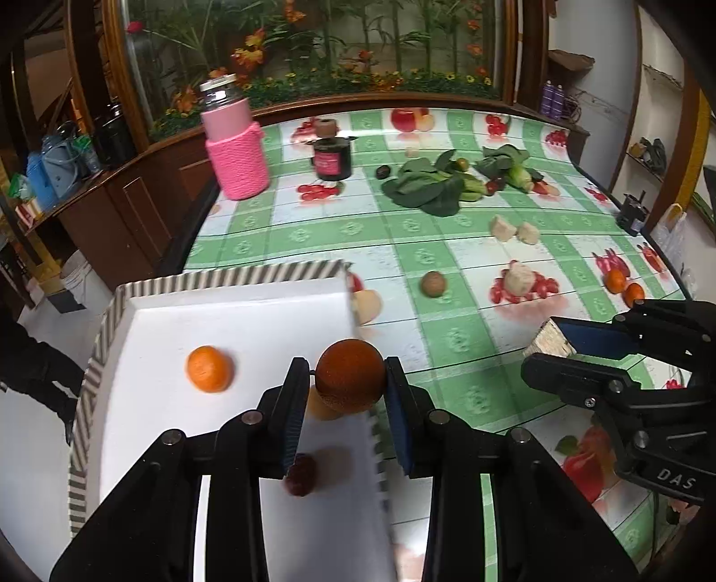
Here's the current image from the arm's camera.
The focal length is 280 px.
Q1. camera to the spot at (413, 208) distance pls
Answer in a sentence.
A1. Seen from the camera, the spot at (413, 208) lies at a depth of 32.4 centimetres.

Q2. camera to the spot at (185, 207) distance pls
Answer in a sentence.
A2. Seen from the camera, the spot at (185, 207) lies at a depth of 115.6 centimetres.

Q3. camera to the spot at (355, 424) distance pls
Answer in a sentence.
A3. Seen from the camera, the spot at (355, 424) lies at a depth of 16.6 centimetres.

